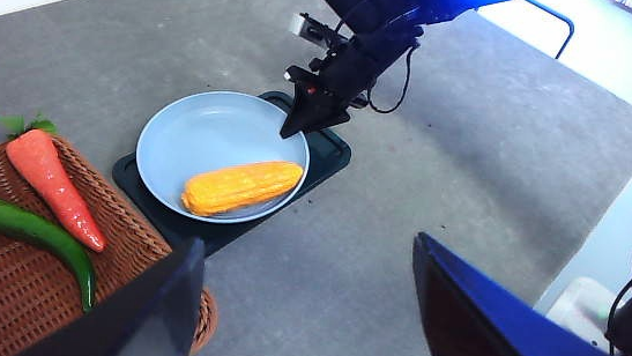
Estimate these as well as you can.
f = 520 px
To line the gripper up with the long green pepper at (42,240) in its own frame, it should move 24.9cm left and 20.2cm down.
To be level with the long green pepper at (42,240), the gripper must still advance 31.5cm.
